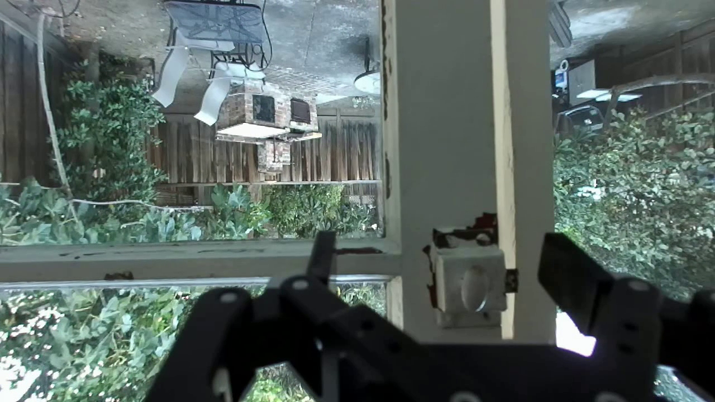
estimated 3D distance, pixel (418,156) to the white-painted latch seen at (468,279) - 2.5 inches
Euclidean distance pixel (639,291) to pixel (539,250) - 7.6 inches
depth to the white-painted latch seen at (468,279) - 6.7 inches
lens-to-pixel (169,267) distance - 7.9 inches
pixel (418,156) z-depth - 7.7 inches
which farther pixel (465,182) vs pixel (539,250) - pixel (539,250)
